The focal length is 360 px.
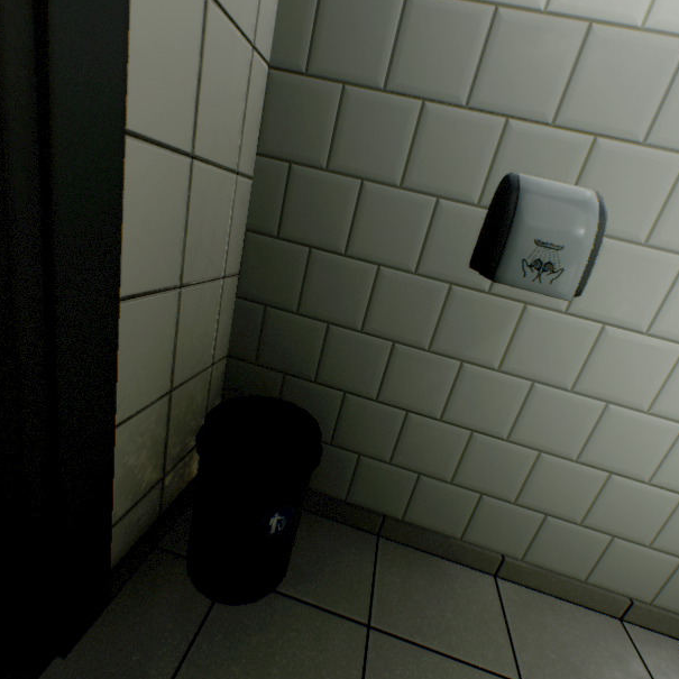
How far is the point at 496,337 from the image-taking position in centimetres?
124

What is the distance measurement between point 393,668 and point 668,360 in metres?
1.29

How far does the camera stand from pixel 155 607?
42.3 inches

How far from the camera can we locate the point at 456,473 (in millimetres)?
1408

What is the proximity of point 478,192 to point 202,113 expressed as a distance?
815mm

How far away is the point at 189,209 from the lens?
37.2 inches

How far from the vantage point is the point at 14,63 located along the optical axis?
0.49 meters

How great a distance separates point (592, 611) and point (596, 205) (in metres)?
1.56

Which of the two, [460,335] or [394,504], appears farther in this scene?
[394,504]

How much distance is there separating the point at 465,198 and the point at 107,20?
95 centimetres

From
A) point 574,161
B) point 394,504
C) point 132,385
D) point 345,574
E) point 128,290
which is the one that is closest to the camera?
point 128,290

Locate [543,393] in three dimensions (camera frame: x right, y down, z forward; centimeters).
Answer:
(72, 19, 126)

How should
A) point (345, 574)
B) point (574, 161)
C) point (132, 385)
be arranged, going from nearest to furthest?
1. point (132, 385)
2. point (574, 161)
3. point (345, 574)

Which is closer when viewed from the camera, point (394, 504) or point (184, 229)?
point (184, 229)

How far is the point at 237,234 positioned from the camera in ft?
4.10

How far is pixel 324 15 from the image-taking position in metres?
1.08

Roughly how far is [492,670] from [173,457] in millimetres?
1254

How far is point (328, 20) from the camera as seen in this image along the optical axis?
3.56 ft

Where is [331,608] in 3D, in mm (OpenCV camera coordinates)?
(-27, 910, 1197)

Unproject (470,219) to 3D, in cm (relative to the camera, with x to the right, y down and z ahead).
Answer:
(42, -38, 116)

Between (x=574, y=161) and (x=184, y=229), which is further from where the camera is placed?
(x=574, y=161)

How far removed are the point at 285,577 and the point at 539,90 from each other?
1.74m

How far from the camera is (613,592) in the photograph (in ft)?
4.66
